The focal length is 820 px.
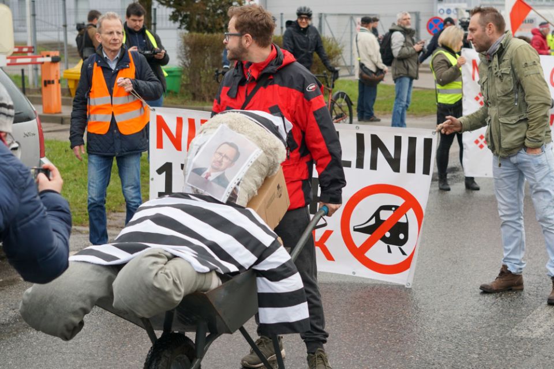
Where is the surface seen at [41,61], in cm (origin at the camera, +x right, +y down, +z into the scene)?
(-453, -236, 1575)

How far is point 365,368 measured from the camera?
4.63 metres

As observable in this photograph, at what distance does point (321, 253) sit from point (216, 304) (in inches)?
121

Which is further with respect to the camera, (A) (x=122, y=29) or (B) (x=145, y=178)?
(B) (x=145, y=178)

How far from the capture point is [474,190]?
32.6ft

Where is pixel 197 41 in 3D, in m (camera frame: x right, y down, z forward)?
(-1.67, -2.99, 17.02)

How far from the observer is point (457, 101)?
10031 millimetres

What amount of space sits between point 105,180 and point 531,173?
133 inches

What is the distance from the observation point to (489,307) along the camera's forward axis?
564 centimetres

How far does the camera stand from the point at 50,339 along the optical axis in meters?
5.06

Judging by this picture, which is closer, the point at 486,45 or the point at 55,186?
the point at 55,186

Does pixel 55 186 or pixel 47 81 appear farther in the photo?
pixel 47 81

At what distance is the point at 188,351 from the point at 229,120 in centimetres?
106

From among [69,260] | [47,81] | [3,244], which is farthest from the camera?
[47,81]

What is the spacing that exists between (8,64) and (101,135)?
908 centimetres

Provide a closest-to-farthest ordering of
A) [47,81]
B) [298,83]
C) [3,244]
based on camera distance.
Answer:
[3,244], [298,83], [47,81]

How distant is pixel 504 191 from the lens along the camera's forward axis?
5855 millimetres

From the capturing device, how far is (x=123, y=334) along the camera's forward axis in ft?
16.9

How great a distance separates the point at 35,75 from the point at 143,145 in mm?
13980

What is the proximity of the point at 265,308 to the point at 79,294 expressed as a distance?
2.63 feet

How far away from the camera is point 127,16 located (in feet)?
31.5

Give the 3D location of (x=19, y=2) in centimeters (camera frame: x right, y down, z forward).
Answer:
(-969, -687, 3080)

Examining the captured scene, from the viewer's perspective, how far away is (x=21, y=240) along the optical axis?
261 cm
